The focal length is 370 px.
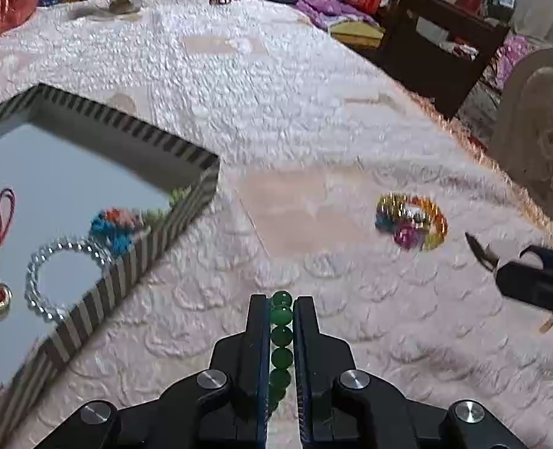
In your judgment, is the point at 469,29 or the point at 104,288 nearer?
the point at 104,288

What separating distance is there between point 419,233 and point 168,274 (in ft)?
0.705

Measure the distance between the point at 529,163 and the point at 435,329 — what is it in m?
0.772

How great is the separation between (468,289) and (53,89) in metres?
0.425

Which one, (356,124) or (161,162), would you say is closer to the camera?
(161,162)

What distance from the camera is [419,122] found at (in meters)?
0.496

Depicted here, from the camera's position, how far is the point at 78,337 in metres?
0.177

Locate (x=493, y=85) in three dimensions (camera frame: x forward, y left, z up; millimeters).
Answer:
(2370, -1658, 1059)

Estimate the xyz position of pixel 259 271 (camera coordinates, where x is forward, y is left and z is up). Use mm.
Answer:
(254, 12, -32)

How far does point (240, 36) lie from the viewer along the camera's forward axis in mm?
610

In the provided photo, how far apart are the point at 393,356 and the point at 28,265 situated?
250 millimetres

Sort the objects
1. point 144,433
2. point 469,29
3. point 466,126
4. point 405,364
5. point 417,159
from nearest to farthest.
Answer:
point 144,433 < point 405,364 < point 417,159 < point 469,29 < point 466,126

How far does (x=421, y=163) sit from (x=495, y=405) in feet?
0.898

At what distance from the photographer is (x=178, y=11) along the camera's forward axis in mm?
663

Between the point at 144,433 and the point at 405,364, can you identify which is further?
the point at 405,364

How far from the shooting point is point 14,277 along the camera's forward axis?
0.201 metres

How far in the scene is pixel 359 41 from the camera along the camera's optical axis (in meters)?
2.025

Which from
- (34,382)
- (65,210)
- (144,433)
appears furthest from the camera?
(65,210)

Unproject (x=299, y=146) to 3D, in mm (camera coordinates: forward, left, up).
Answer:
(376, -24, 80)

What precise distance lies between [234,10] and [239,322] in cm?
73.8

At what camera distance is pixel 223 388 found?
0.075m

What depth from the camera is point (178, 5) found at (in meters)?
0.691

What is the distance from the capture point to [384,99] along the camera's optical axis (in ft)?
1.723
